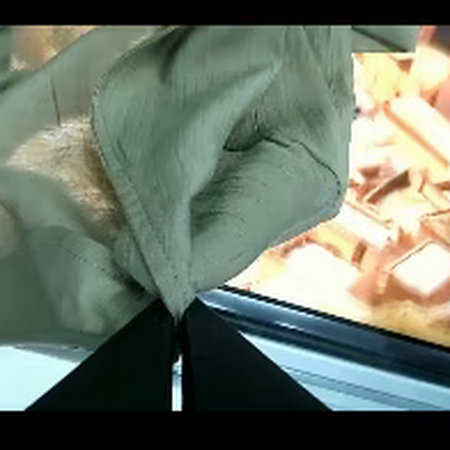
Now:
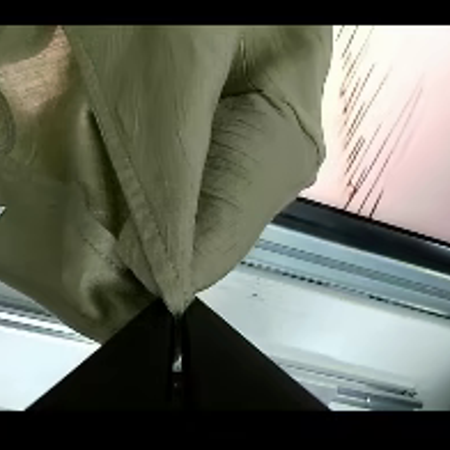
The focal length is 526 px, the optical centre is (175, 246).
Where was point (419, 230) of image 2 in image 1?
out of view
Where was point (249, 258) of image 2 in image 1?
hidden
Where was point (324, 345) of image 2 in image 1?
out of view
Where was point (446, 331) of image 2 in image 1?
out of view
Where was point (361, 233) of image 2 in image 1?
[430, 357]
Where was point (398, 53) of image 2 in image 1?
[446, 152]
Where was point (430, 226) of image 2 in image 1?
out of view
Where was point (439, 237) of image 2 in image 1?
out of view
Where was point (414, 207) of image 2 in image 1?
out of view
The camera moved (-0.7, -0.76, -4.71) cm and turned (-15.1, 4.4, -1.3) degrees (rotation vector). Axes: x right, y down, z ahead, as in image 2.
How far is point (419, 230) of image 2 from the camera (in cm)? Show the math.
In image 1: out of view, so can't triangulate
Estimated depth ≈ 41.0 cm
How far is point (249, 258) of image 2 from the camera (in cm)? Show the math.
In image 1: hidden, so can't triangulate
Estimated depth ≈ 41.4 cm
